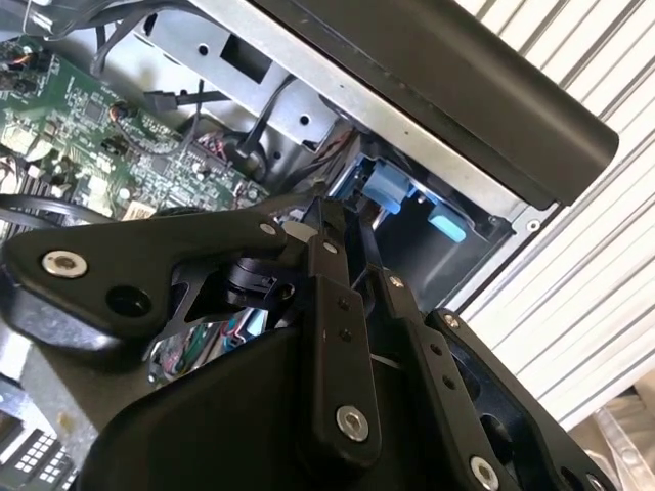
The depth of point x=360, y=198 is 16.9 centimetres.
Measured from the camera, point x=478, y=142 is 14.4 centimetres away.
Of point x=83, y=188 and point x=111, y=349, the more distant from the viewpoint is point x=83, y=188.
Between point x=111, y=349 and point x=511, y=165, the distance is 13.8 centimetres.
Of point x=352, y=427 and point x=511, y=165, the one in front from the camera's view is point x=352, y=427.
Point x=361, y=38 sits 13.2 centimetres from the camera.
